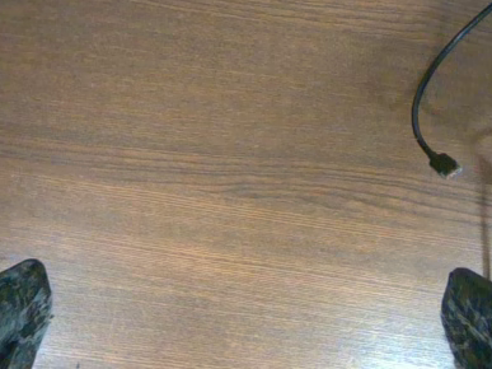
fingertips to the small plug located at (445, 164) (cm) = 33.9
